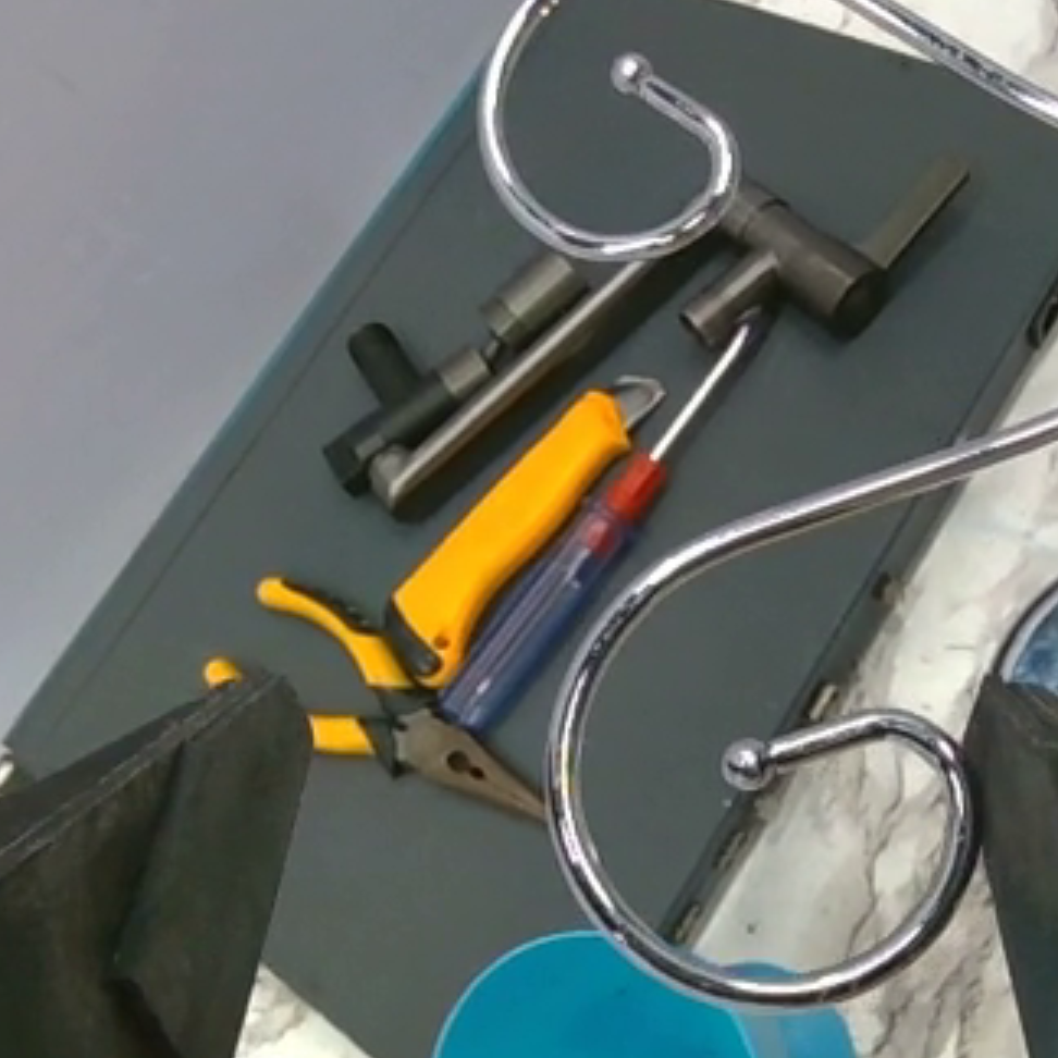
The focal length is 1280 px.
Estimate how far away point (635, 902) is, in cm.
44.2
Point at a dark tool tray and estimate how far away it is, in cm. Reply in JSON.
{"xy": [413, 883], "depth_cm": 46.5}
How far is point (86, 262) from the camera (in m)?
0.513
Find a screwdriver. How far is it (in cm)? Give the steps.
Position in the image: (543, 605)
Opposite edges: (457, 721), (770, 315)
Apparent span = sqrt((770 - 457)^2 + (721 - 315)^2) = 513 px
Physical span ≈ 19.4 cm
Depth = focal length * physical span / apparent span = 1280 * 19.4 / 513 = 48.4 cm
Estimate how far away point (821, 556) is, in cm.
46.6
